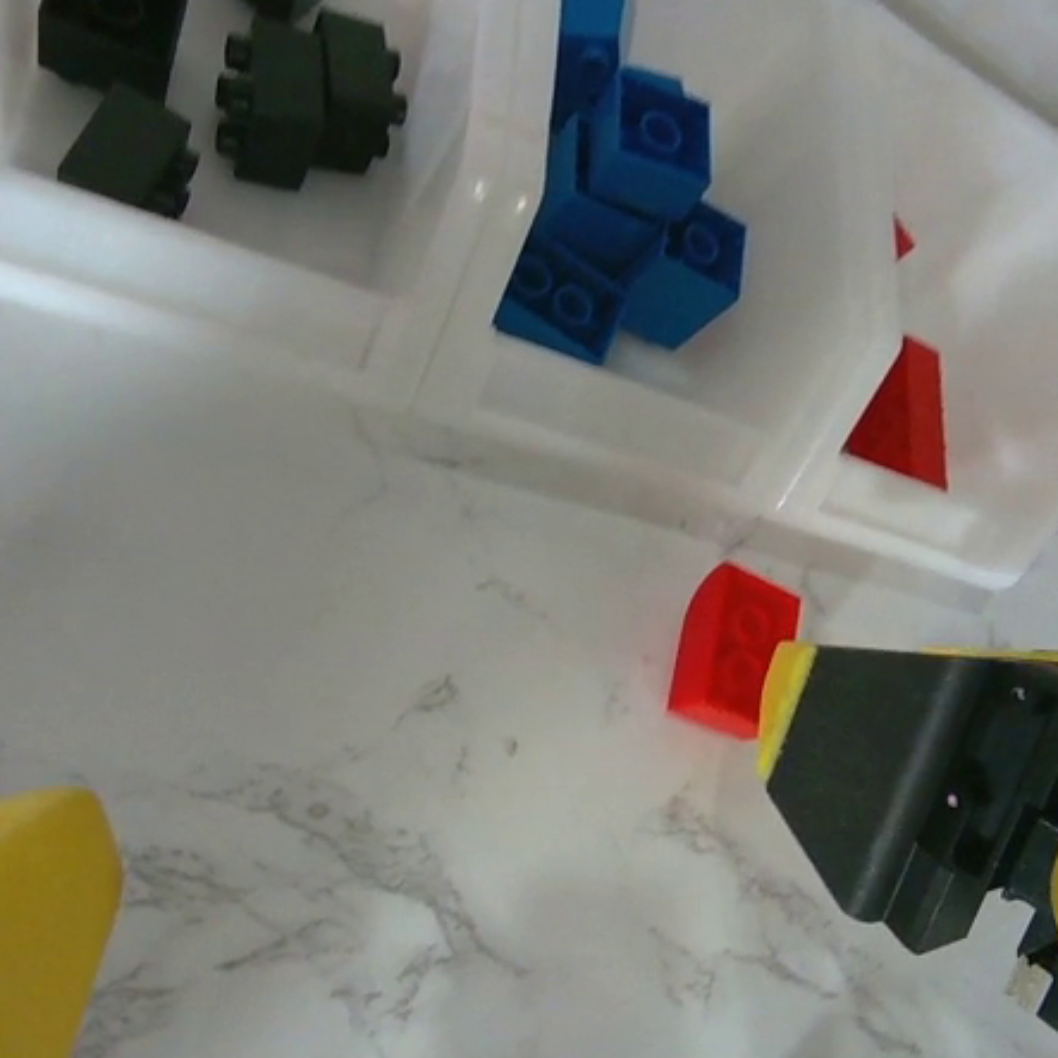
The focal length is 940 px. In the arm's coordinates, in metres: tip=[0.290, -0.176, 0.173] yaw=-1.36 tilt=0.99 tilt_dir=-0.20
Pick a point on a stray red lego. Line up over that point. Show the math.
Stray red lego: at (739, 617)
Where the gripper would land: (238, 868)
Offset right in the picture ~ 0.138 m
Offset up in the picture ~ 0.080 m
Picture right, in the arm's axes = (cos(yaw), sin(yaw)) = (cos(-1.36), sin(-1.36)) = (0.209, -0.978)
Picture up, in the arm's axes = (-sin(yaw), cos(yaw)) = (0.978, 0.209)
Move = offset right * picture right + offset up * picture up = 0.138 * (0.209, -0.978) + 0.080 * (0.978, 0.209) = (0.107, -0.118) m
Goal = tip + move = (0.290, -0.176) + (0.107, -0.118) = (0.397, -0.294) m
Length of the move = sqrt(0.107**2 + (-0.118)**2) = 0.159 m
Lined up before the move (within 0.02 m)? 0.159 >= 0.02, so no
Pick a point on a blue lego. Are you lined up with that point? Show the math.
Blue lego: at (691, 283)
Where the gripper would land: (238, 868)
Offset right in the picture ~ 0.105 m
Offset up in the picture ~ 0.180 m
Picture right, in the arm's axes = (cos(yaw), sin(yaw)) = (cos(-1.36), sin(-1.36)) = (0.209, -0.978)
Picture up, in the arm's axes = (-sin(yaw), cos(yaw)) = (0.978, 0.209)
Move = offset right * picture right + offset up * picture up = 0.105 * (0.209, -0.978) + 0.180 * (0.978, 0.209) = (0.198, -0.065) m
Goal = tip + move = (0.290, -0.176) + (0.198, -0.065) = (0.488, -0.241) m
Length of the move = sqrt(0.198**2 + (-0.065)**2) = 0.208 m
Lined up (within 0.02 m)? 0.208 >= 0.02, so no
